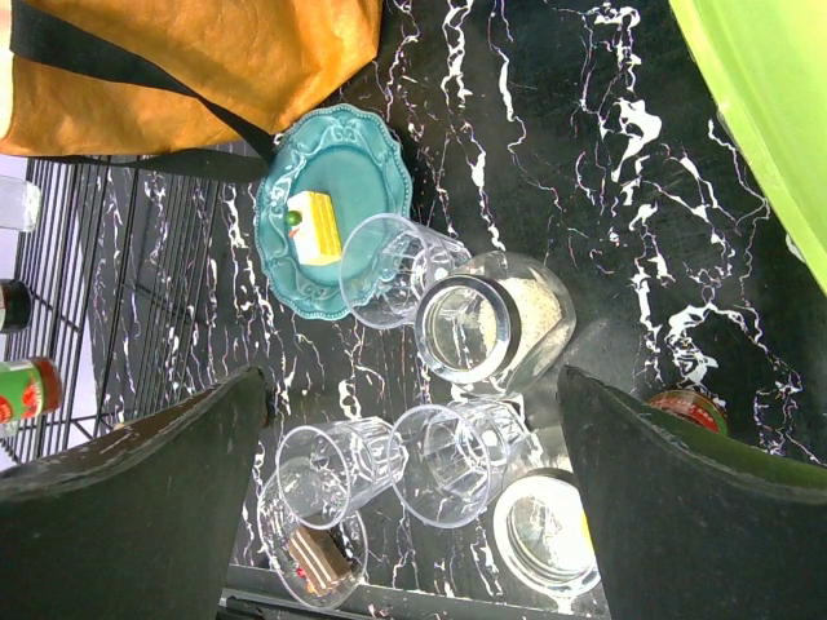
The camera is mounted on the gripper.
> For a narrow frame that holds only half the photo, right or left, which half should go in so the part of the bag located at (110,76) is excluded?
right
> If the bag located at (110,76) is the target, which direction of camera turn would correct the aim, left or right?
left
